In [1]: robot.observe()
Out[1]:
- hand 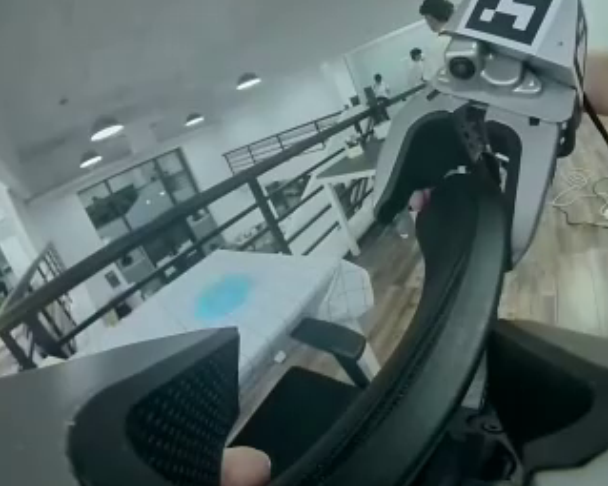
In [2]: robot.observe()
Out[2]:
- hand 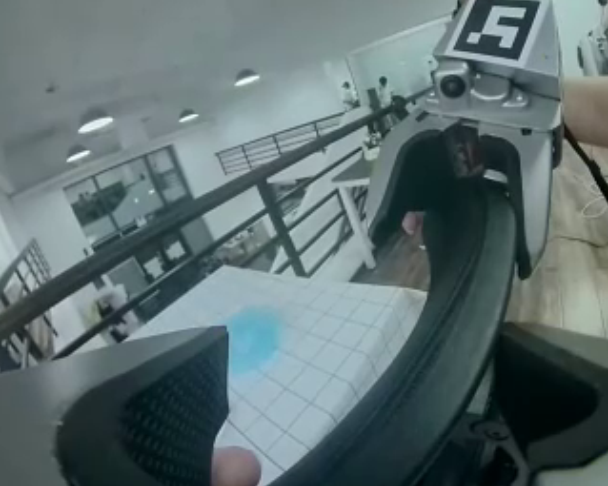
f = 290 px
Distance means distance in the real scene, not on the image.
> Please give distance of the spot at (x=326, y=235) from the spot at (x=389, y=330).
Around 157.6 centimetres, point to point.
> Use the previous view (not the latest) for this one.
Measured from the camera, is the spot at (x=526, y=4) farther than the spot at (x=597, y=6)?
No
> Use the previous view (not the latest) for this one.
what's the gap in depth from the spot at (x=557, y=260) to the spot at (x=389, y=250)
The spot at (x=389, y=250) is farther by 90.7 centimetres.
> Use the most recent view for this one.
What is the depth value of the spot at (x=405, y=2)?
Roughly 353.3 centimetres from the viewpoint.
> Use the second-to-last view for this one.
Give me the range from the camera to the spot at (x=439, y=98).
It's 17.8 centimetres away.
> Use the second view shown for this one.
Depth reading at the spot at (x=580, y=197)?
Somewhere near 158.2 centimetres.
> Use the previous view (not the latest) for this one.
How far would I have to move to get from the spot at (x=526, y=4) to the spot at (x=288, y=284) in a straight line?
Best guess: 85.7 centimetres.
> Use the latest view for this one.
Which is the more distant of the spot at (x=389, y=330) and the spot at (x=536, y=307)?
The spot at (x=536, y=307) is the more distant one.
